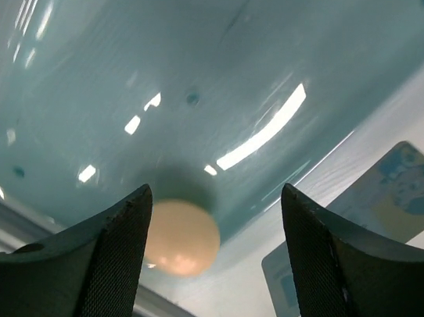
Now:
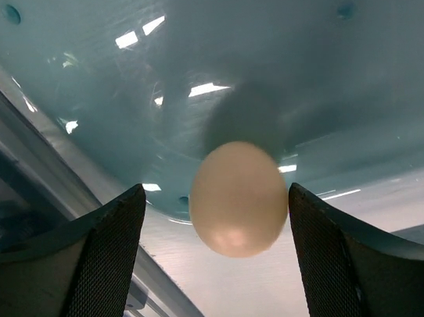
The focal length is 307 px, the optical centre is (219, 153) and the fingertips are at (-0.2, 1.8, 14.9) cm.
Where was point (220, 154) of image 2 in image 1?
[167, 204]
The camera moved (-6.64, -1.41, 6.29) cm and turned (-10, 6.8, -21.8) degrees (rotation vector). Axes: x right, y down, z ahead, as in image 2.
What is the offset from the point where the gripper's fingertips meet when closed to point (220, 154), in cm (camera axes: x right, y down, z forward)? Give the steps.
Match in image 1: (167, 204)
Lens distortion: small
Without the rotation = (167, 204) rotated by (10, -6.8, 21.8) degrees = (124, 122)
Disparity in x = 124 − 220 = -96 px
Pixels from centre = 124 − 219 = -95 px
Depth = (focal length × move right − pixels from centre × move ahead) ÷ disparity = (307 × (-6.64) − (-95) × 6.29) ÷ (-96) = (-2038.48 − (-597.55)) ÷ (-96) = -1440.93 ÷ (-96) = 15.0 cm
Right of the camera = (x − centre x) × depth ÷ focal length = (220 − 219) × 15.0 ÷ 307 = 0.0 cm
Down from the camera = (y − centre y) × depth ÷ focal length = (154 − 153) × 15.0 ÷ 307 = 0.0 cm
Offset = (right, down, depth) − fingertips = (0.0, 0.0, 15.0) − (-0.2, 1.8, 14.9) = (0.2, -1.8, 0.1) cm
Between the fingers? maybe
